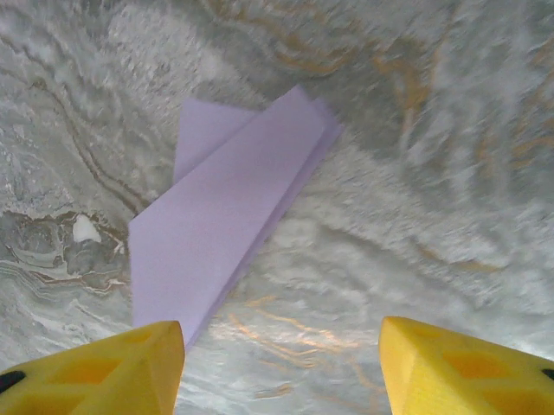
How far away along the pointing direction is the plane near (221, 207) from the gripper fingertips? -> Around 91 mm.
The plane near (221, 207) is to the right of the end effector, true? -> No.
